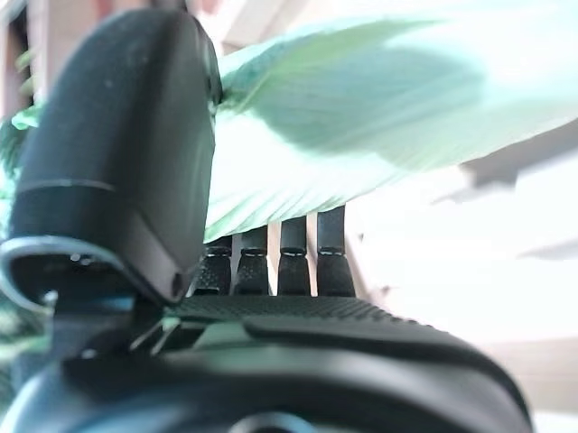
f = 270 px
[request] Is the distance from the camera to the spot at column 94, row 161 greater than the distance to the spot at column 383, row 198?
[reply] No
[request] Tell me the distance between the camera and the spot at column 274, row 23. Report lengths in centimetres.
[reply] 36.0 cm
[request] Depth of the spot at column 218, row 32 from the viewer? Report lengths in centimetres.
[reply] 35.2 cm
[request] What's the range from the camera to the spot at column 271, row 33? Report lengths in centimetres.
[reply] 37.1 cm
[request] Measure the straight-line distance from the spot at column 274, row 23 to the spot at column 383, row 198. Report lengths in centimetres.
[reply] 26.9 cm
